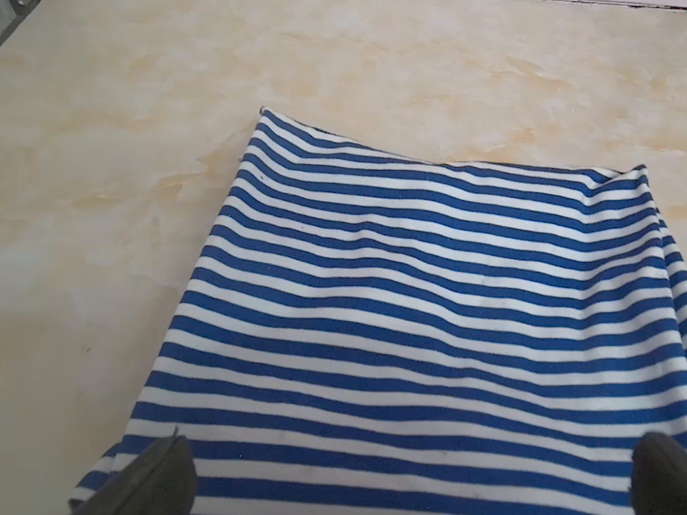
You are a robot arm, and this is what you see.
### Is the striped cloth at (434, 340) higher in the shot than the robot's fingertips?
yes

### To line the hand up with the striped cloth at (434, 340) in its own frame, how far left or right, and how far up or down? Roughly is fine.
1 centimeter right / 5 centimeters down

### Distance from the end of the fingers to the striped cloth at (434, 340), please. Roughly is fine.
10 centimeters

